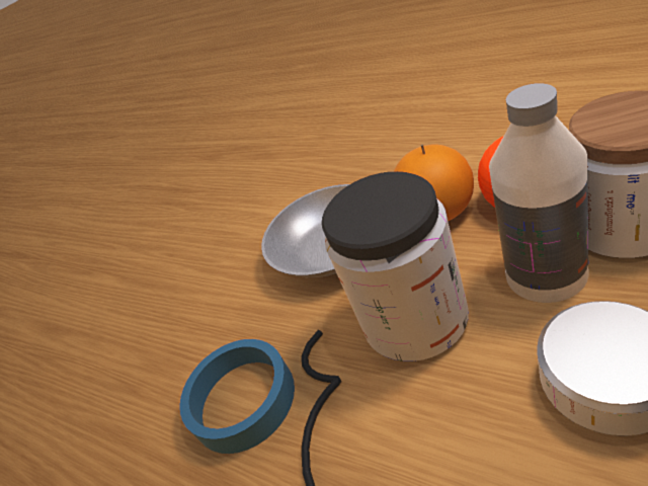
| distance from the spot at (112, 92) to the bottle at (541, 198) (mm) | 1188 |
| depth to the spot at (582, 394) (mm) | 309 |
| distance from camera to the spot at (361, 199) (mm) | 368 |
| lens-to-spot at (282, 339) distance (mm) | 471 |
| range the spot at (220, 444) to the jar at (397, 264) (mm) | 198 |
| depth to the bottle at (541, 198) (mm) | 341 |
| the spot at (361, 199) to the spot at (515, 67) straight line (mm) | 455 |
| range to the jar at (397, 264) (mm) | 335 |
